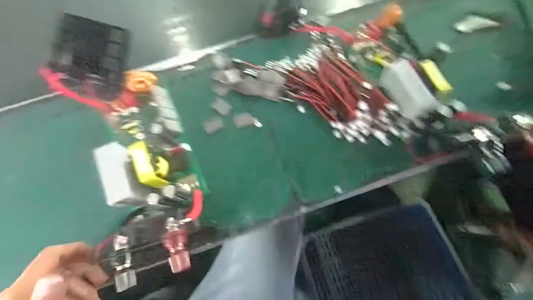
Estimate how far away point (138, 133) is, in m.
0.24
